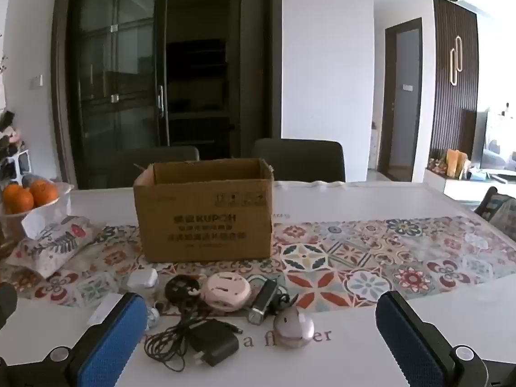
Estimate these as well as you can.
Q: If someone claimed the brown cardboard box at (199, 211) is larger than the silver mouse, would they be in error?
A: no
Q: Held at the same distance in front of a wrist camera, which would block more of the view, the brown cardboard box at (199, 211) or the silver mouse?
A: the brown cardboard box
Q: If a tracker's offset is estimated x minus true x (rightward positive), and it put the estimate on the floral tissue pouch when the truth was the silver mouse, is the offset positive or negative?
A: negative
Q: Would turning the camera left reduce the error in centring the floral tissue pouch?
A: yes
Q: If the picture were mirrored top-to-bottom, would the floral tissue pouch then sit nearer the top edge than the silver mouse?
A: no
